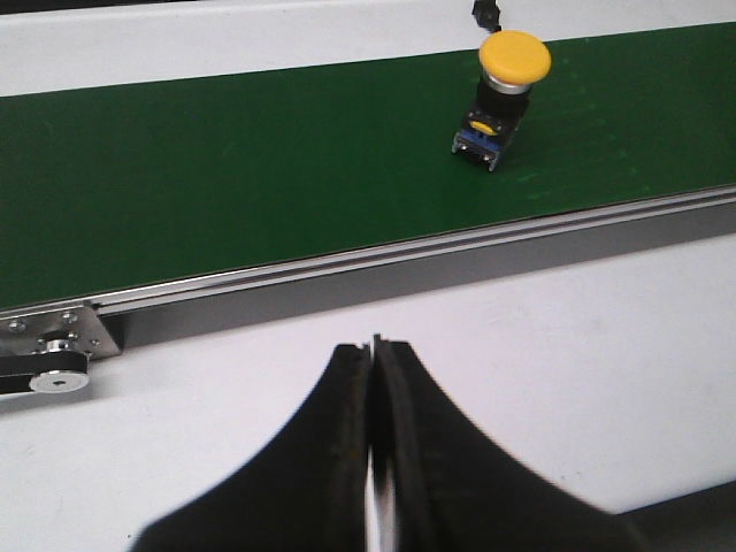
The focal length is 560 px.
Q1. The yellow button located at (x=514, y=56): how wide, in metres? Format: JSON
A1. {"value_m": 0.037}

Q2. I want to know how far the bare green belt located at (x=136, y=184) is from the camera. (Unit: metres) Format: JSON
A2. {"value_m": 0.328}

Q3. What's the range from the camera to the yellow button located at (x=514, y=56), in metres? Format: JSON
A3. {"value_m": 0.301}

